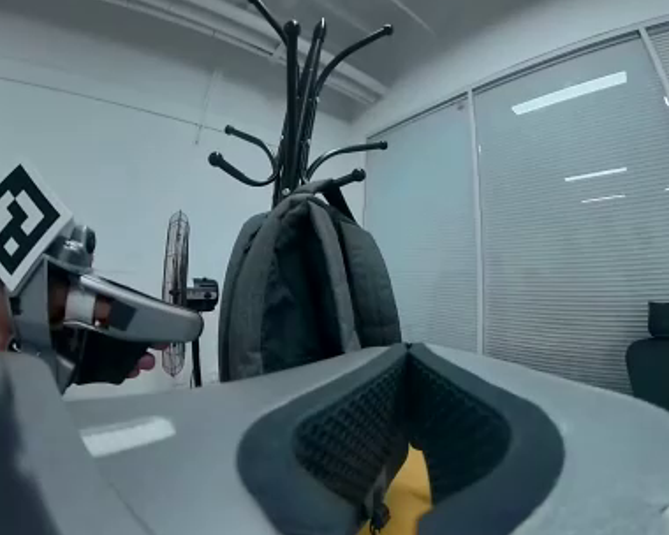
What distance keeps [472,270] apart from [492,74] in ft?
3.89

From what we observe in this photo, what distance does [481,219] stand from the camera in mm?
1261

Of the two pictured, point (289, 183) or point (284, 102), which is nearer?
point (289, 183)

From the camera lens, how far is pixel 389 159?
1.90 m

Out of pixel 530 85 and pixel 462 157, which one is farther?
pixel 462 157

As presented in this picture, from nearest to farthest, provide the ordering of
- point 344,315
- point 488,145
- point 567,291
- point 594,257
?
point 344,315
point 594,257
point 567,291
point 488,145

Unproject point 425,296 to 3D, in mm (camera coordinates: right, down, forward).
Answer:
(556, 194, 1612)

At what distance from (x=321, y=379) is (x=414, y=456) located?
2.233 ft

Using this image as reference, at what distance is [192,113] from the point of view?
1.70m

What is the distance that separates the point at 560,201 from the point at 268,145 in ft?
6.64

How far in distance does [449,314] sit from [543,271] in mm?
596

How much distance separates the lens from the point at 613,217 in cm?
69.7

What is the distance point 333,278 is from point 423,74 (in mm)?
2020

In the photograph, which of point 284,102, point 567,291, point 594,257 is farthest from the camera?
point 284,102

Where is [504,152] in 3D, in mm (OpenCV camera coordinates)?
(880, -599, 1118)

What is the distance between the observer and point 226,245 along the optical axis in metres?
1.88

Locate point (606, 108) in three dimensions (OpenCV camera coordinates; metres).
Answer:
(1.177, -0.680, 0.639)

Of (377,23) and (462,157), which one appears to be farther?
(377,23)

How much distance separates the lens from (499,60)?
1065mm

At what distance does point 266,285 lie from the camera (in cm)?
27.6

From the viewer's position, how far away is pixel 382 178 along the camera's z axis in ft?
6.45

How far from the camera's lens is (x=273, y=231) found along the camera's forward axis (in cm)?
28.7

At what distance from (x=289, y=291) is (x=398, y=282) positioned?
5.195ft
